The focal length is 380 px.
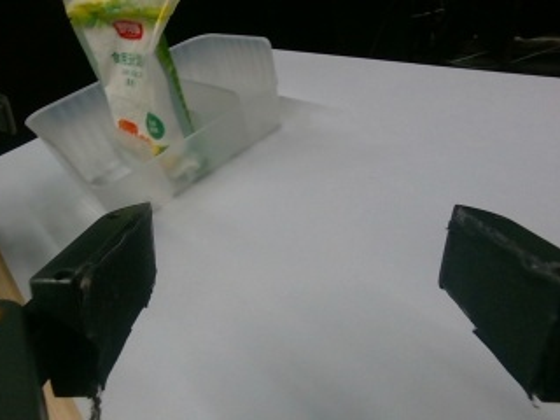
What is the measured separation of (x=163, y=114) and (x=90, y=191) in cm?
9.4

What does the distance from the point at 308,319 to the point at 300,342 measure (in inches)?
0.64

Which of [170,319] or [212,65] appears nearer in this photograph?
[170,319]

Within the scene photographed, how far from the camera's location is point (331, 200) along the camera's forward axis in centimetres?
32.3

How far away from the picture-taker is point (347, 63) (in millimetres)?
542

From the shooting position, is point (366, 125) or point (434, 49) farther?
point (434, 49)

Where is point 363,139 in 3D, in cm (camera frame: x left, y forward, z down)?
(-8.2, 38.5, -7.1)

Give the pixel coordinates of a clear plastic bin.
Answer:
[228,74]

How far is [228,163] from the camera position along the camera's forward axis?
400 millimetres

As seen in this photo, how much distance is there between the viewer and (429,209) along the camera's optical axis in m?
0.294

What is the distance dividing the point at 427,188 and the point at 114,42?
0.309m

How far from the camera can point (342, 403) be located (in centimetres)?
19.8

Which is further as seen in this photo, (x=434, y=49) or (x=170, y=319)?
(x=434, y=49)

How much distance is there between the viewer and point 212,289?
0.272 m

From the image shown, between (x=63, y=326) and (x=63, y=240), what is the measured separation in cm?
33.6

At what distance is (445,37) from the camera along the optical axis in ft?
6.193

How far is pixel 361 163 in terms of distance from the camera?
355 mm

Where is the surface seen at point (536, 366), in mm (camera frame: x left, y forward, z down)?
(-42, 65, 26)
